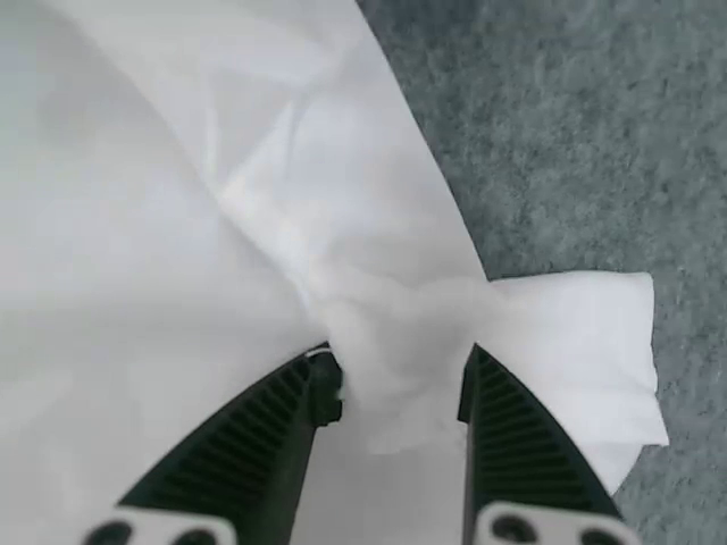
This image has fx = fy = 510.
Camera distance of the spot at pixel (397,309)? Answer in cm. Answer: Depth: 12.9 cm.
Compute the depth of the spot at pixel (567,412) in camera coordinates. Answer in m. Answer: The depth is 0.150 m.
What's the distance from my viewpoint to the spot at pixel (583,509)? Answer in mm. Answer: 80 mm.
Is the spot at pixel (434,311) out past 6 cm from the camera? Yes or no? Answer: yes
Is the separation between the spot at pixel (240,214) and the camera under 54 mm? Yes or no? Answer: no
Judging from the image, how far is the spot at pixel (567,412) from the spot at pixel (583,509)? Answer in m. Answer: My estimate is 0.074 m.
